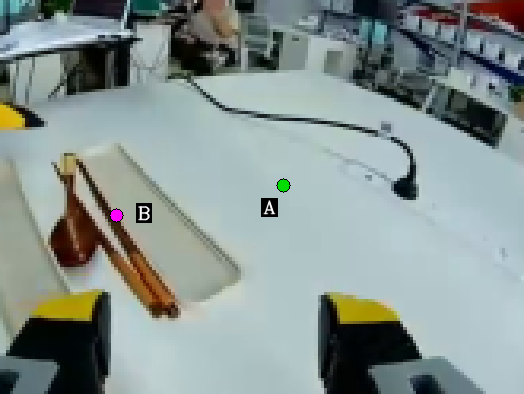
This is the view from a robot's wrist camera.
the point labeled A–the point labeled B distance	18.1 centimetres
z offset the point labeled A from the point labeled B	9.4 centimetres
